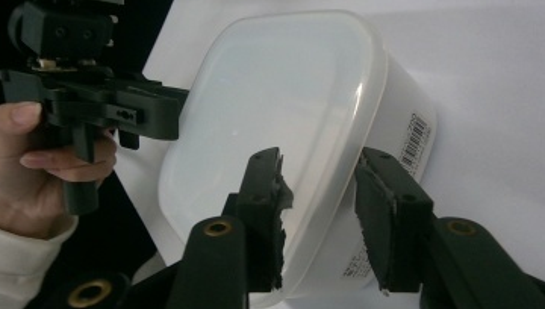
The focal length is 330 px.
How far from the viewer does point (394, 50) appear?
0.17m

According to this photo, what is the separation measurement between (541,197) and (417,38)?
0.315 ft

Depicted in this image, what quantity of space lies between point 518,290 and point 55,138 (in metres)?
0.26

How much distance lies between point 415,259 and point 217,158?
10.7 cm

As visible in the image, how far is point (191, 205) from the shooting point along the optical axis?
162 mm

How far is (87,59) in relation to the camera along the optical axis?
0.822 ft

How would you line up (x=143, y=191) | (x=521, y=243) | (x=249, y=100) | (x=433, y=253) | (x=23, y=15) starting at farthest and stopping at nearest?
(x=143, y=191) → (x=23, y=15) → (x=249, y=100) → (x=521, y=243) → (x=433, y=253)

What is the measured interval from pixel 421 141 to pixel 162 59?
0.41 metres

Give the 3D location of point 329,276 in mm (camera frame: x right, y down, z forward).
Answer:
(19, 41, 110)

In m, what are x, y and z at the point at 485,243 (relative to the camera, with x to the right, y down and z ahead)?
(0.040, 0.016, 0.058)

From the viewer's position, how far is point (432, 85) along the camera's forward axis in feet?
0.50

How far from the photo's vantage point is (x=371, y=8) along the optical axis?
0.644 feet

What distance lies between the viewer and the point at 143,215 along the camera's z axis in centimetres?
36.3

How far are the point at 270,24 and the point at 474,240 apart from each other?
12.5 cm

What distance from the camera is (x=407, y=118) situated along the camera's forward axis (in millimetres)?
123

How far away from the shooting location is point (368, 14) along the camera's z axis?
0.645ft

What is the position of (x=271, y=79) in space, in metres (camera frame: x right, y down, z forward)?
(0.000, -0.032, 0.140)

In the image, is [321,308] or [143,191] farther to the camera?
[143,191]

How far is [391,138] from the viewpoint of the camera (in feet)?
0.39

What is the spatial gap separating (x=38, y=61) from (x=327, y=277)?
0.782 feet

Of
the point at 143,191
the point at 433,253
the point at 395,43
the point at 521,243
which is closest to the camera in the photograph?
the point at 433,253

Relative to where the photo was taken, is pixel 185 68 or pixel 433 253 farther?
pixel 185 68

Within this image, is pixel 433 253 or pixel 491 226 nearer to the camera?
pixel 433 253
